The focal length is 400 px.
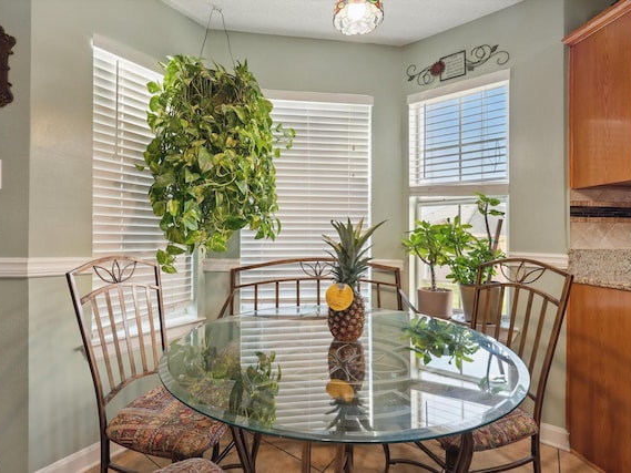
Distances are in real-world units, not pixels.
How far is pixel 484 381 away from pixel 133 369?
4.24 ft

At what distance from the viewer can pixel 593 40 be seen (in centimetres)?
216

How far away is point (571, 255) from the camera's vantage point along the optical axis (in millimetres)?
2297

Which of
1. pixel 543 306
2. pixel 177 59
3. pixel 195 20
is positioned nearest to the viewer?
pixel 543 306

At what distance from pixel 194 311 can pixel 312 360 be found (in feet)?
5.22

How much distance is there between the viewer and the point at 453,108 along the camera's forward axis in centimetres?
281

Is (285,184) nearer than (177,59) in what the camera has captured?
No

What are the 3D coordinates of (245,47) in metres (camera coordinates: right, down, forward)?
(-0.48, -1.30, 2.76)

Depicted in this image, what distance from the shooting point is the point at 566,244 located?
230 cm

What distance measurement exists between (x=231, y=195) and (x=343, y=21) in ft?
3.16

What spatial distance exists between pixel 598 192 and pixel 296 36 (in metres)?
2.13

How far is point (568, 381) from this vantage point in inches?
89.9

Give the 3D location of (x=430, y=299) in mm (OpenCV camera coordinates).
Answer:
(743, 408, 2629)

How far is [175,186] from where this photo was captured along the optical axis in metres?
2.04

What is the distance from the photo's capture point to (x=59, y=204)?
191cm

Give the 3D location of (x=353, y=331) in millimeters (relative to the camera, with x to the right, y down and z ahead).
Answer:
(140, 355, 1509)

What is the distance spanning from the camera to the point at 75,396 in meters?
1.98

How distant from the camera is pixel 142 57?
229 cm

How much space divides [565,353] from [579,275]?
45 centimetres

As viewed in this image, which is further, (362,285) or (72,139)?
(362,285)

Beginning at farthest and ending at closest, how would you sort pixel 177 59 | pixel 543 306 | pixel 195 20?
1. pixel 195 20
2. pixel 177 59
3. pixel 543 306

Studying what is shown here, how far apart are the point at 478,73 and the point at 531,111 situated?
44 cm

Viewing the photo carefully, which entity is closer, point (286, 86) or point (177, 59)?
point (177, 59)
